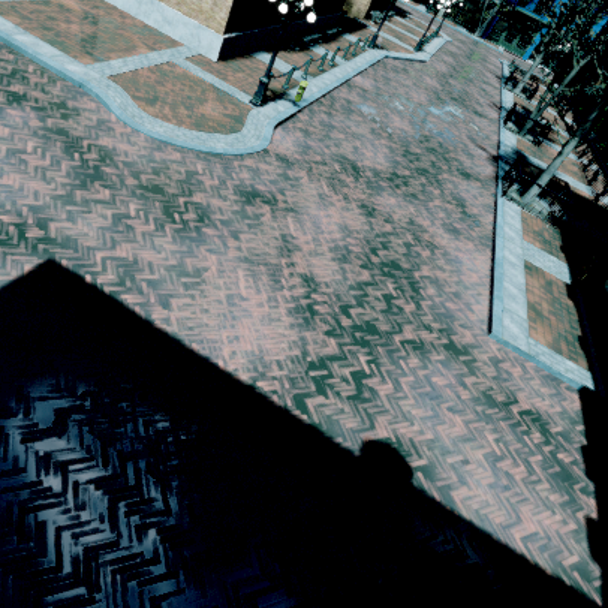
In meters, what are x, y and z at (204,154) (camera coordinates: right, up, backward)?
(-2.44, 3.67, -11.27)

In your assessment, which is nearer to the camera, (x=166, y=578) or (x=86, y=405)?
(x=166, y=578)

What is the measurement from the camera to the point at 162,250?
844 centimetres

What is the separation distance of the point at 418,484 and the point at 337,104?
14.6m

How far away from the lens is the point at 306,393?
25.0ft

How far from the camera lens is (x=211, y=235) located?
929 cm

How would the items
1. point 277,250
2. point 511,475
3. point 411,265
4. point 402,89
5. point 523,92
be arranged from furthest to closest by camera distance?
point 523,92, point 402,89, point 411,265, point 277,250, point 511,475

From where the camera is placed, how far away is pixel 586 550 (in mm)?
7858

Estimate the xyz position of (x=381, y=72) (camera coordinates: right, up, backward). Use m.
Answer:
(3.98, 11.96, -23.74)

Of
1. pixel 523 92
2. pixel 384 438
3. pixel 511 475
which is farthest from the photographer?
pixel 523 92

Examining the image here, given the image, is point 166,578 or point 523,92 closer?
point 166,578

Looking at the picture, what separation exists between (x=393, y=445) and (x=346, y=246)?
15.8ft

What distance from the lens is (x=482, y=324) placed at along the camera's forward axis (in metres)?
11.0

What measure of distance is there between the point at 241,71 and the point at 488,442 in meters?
13.8

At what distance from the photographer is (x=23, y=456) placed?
5.38 meters

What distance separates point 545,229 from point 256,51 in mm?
12583

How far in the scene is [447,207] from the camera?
48.6ft

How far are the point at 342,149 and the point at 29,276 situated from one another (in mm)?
10552

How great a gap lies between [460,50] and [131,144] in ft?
127

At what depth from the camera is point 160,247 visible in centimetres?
847

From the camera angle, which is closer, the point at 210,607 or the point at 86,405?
the point at 210,607

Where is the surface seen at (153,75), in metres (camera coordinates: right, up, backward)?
(-4.33, 6.58, -12.91)

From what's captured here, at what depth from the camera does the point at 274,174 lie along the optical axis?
1199cm
